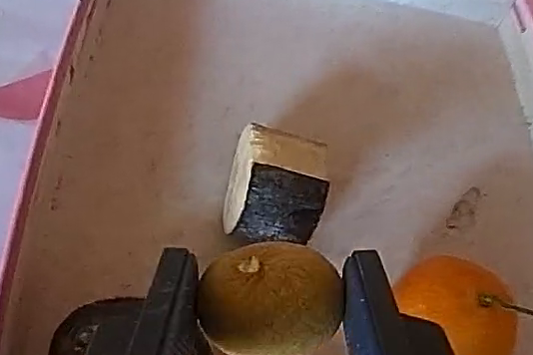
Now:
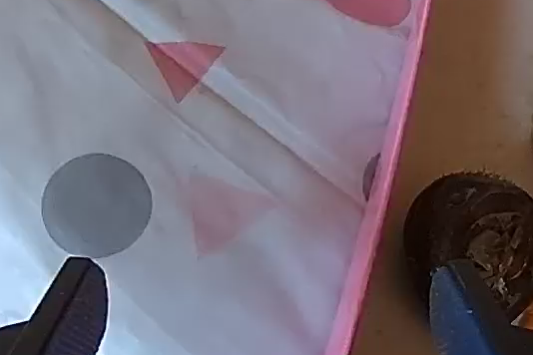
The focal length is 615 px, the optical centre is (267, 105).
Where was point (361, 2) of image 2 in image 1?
[17, 95]
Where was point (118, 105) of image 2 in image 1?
out of view
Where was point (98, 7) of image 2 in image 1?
out of view
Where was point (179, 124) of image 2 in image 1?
out of view
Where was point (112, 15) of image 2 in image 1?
out of view
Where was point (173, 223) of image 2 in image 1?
out of view
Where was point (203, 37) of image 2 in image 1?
out of view
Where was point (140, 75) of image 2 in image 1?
out of view
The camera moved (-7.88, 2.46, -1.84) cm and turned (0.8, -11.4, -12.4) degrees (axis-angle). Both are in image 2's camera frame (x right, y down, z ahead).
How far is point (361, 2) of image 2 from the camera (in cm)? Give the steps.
Same point in image 1: (17, 95)
Lens distortion: too large to triangulate
Estimated depth ~ 23.2 cm
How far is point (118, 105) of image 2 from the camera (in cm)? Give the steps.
Same point in image 1: out of view, so can't triangulate
Estimated depth ~ 18.2 cm
